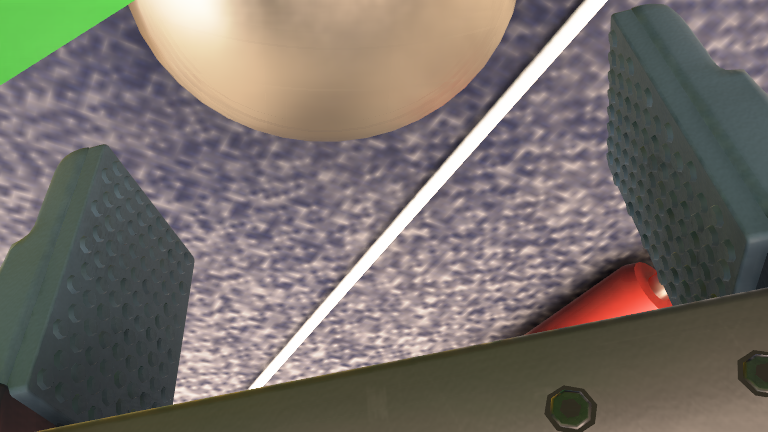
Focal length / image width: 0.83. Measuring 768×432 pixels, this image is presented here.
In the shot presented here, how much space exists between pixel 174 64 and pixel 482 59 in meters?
0.076

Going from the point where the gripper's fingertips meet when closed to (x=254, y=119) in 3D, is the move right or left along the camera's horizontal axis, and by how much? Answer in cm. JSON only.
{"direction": "left", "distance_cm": 3.2}

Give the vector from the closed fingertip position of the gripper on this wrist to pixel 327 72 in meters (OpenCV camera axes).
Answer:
(-0.012, -0.023, 0.030)

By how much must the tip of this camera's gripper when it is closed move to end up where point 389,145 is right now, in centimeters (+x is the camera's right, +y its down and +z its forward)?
(0.4, -0.9, 6.3)

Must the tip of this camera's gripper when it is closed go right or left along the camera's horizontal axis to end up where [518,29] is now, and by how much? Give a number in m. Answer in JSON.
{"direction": "right", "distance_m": 0.038}

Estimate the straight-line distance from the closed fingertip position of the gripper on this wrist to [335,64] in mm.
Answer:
39

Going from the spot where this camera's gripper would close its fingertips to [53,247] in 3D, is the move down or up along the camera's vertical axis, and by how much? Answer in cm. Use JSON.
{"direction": "down", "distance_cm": 1.8}

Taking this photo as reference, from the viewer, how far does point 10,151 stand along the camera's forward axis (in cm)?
18.3

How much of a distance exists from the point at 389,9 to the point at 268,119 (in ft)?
0.145

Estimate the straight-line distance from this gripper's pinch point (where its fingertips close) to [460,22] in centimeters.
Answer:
4.6

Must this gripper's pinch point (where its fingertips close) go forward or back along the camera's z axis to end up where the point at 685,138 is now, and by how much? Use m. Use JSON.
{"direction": "back", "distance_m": 0.042}

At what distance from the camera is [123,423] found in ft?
0.236

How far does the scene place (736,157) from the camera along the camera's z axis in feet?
0.273

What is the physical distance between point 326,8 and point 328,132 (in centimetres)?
3.7

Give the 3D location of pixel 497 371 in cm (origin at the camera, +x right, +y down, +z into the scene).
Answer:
(1.2, 1.6, 6.5)

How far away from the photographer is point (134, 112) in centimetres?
17.7

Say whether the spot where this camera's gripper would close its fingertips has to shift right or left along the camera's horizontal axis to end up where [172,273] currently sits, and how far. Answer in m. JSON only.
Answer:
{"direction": "left", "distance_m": 0.042}

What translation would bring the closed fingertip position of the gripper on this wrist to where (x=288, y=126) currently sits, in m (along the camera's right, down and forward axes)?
(-0.023, -0.011, 0.042)

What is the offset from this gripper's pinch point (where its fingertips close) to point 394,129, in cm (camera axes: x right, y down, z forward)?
(0.5, -1.1, 4.8)

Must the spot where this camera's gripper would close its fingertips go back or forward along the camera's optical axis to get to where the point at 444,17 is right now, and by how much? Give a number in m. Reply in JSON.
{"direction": "forward", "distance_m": 0.021}
